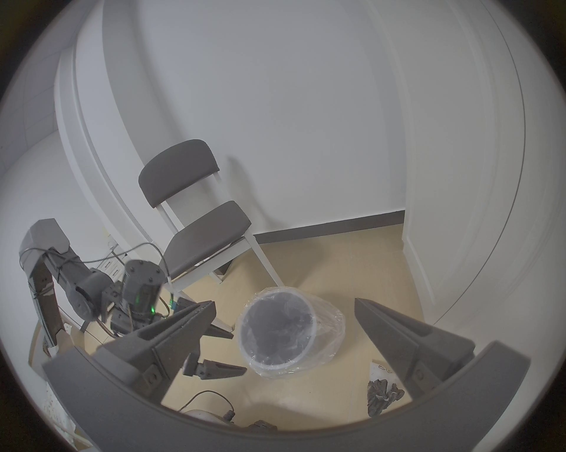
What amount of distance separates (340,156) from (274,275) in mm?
598

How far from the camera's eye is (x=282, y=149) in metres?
0.68

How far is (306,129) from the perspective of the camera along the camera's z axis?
0.60 meters

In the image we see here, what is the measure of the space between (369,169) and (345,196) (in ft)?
0.60

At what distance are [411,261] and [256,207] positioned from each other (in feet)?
2.80

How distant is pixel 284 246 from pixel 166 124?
3.519 feet

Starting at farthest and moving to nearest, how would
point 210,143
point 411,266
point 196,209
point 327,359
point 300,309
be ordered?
point 196,209, point 210,143, point 411,266, point 300,309, point 327,359

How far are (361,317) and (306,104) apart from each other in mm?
731

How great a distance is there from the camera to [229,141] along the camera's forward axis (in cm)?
70.7

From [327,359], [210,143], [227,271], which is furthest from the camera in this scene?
[227,271]

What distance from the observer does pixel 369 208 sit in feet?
2.48

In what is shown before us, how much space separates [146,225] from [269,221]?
95.8 centimetres

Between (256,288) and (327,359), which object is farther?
(256,288)

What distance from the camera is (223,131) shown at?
26.67 inches

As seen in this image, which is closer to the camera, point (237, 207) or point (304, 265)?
point (237, 207)

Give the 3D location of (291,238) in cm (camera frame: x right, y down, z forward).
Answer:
(6.0, 8.2, 101.0)

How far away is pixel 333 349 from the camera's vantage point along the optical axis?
284mm

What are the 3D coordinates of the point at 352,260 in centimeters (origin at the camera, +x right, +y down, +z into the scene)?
(34.8, 17.1, 71.1)

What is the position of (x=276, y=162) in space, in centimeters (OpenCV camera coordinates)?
(-3.2, -32.1, 72.9)

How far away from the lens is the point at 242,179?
83.0 cm

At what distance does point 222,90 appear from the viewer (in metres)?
0.54

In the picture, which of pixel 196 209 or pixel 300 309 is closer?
pixel 300 309

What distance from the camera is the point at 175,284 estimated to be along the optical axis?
426 mm
